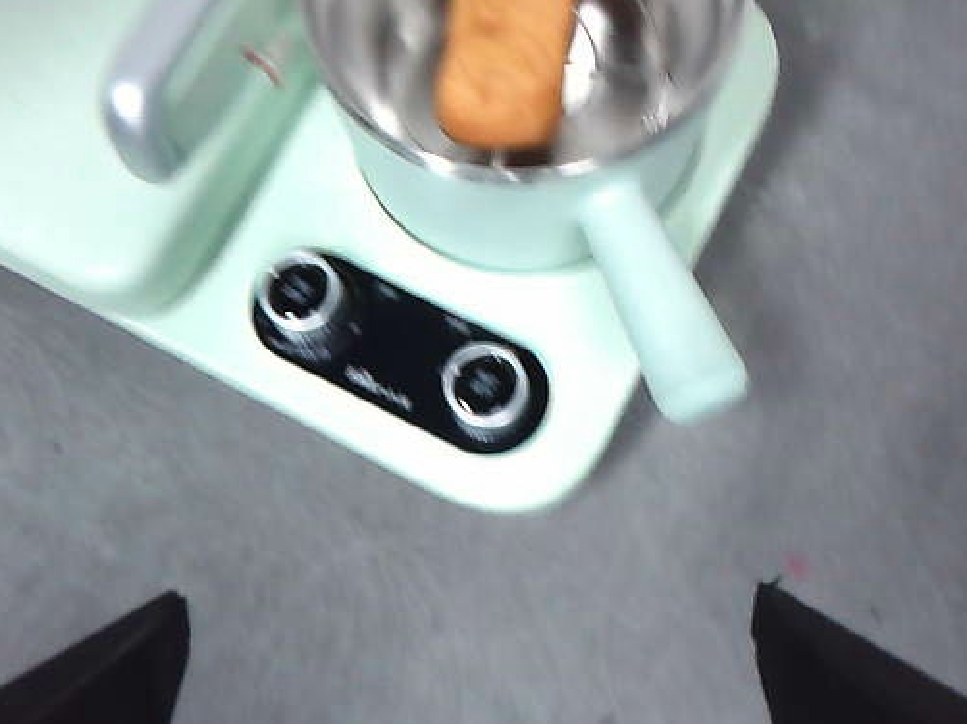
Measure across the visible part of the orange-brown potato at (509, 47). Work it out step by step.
True span ≈ 4.3 cm
Edges: (445, 37), (566, 56)
Span in the image = √((566 − 445)² + (56 − 37)²) = 122 px
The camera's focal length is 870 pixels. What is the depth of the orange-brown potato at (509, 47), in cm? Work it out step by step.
Depth = focal length × true span / span in the image = 870 × 4.3 / 122 = 30.7 cm
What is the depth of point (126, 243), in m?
0.347
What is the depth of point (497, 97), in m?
0.300
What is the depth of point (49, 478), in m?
0.416
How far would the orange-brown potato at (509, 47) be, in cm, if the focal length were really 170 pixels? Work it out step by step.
Depth = focal length × true span / span in the image = 170 × 4.3 / 122 = 6.0 cm
